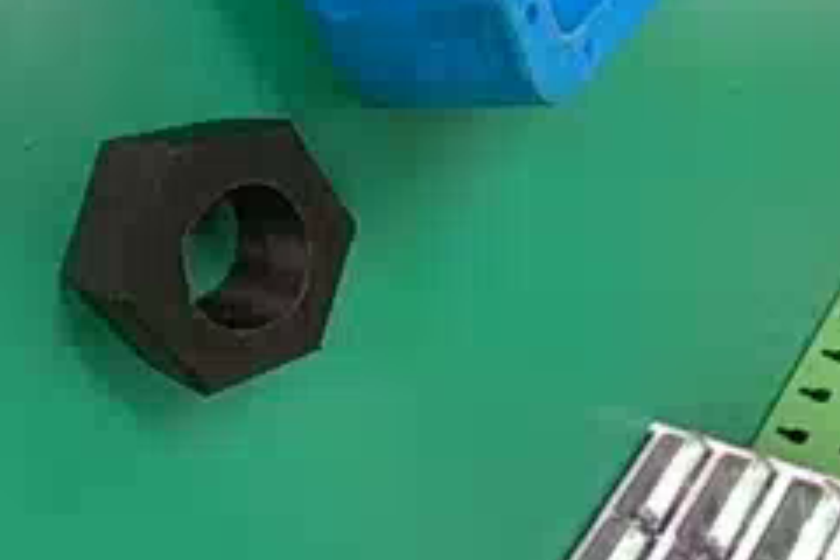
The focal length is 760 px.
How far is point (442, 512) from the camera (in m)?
0.419
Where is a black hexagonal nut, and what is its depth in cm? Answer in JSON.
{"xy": [173, 173], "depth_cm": 23.5}
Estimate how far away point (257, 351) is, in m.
0.265
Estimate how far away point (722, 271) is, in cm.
57.9
